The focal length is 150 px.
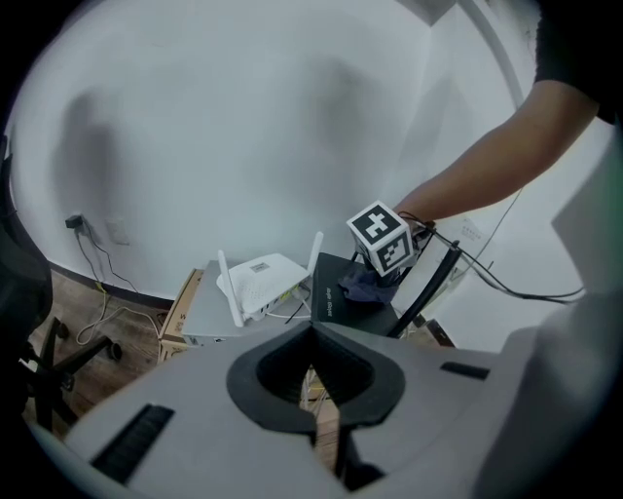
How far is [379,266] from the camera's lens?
201 mm

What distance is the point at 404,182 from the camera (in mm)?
415

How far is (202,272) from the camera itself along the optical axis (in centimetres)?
36.1

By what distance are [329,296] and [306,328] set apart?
0.18 metres

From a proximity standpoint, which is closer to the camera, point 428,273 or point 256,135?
point 256,135

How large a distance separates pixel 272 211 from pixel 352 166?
0.25 metres

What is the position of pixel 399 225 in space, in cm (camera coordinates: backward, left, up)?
(-17.7, -11.7, 3.2)

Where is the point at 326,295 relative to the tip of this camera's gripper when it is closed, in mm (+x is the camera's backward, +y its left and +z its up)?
(-162, -21, -35)

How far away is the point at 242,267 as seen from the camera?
0.967ft

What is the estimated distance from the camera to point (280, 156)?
313mm

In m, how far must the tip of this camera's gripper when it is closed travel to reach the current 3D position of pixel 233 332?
0.18

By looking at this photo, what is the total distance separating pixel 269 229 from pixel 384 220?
30.8cm

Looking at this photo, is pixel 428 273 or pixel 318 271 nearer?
pixel 318 271

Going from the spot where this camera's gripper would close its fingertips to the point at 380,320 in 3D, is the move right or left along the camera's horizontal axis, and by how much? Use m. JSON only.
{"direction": "right", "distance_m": 0.120}

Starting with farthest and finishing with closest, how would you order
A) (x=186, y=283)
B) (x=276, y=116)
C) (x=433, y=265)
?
(x=433, y=265) > (x=186, y=283) > (x=276, y=116)

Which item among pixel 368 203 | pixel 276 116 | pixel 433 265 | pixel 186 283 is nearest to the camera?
pixel 276 116

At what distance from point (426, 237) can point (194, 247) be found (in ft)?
1.91

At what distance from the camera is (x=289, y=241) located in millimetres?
434

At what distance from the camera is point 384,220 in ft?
0.63

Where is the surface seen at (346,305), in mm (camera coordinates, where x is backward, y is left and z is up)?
(-261, -64, -105)

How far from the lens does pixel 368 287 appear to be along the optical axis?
29.6 centimetres

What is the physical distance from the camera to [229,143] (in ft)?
0.88

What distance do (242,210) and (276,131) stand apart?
0.21 m

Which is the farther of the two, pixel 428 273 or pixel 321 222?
pixel 428 273

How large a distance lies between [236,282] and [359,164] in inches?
16.44

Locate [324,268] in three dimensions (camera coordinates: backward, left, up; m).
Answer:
(-0.358, -0.032, -0.047)

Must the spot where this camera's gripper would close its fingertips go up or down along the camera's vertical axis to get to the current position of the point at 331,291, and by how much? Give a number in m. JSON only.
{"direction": "down", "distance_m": 0.032}
